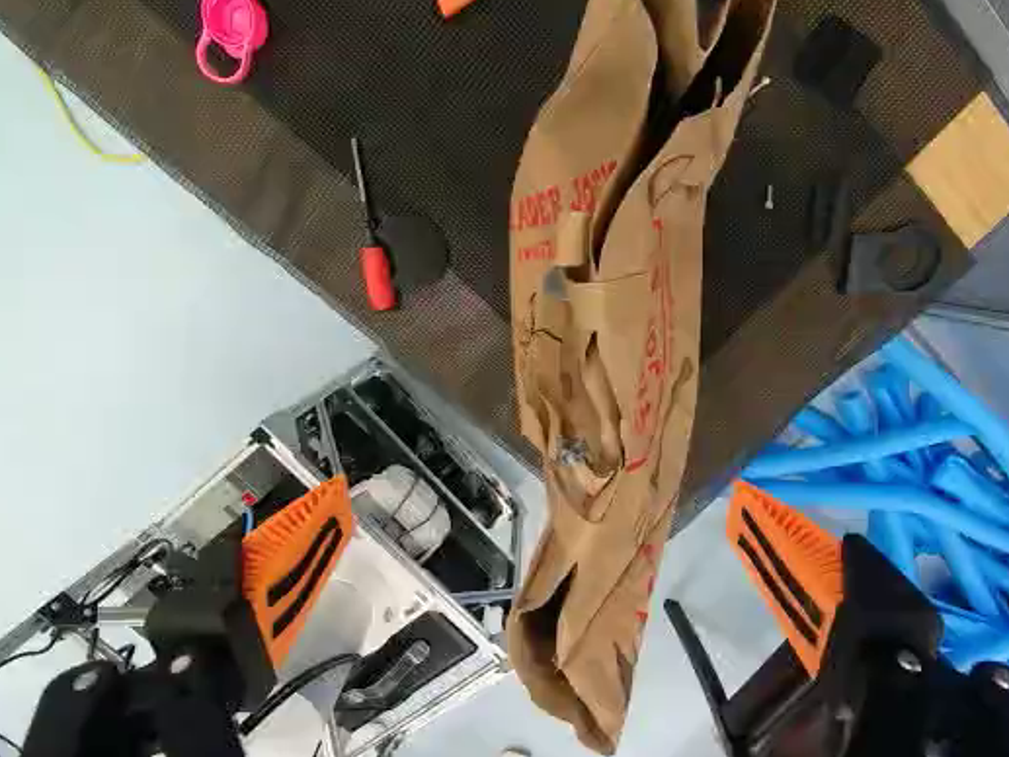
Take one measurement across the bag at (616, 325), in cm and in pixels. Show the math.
Actual size ≈ 19.2 cm
Opposite edges: (512, 305), (697, 342)
Size in the image = √((697 − 512)² + (342 − 305)²) = 189 px
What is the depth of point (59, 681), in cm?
9.8
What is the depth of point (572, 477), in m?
0.23
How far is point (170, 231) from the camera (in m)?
1.07
